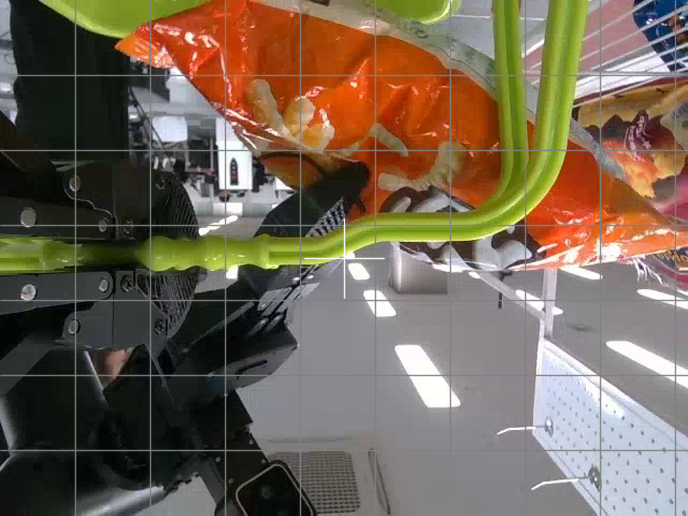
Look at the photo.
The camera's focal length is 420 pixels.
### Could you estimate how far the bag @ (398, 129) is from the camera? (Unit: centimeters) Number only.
15.8

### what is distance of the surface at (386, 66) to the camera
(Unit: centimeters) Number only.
14.8

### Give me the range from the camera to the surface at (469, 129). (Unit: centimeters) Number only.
14.9

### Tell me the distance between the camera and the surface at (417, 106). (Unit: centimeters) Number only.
15.2

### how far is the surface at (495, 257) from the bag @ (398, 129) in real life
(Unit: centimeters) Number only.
6.3

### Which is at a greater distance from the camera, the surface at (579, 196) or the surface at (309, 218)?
surface at (309, 218)

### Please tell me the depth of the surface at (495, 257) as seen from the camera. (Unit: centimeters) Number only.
16.8

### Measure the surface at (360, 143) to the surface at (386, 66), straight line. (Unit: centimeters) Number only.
3.0

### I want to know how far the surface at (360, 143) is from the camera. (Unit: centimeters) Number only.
16.6

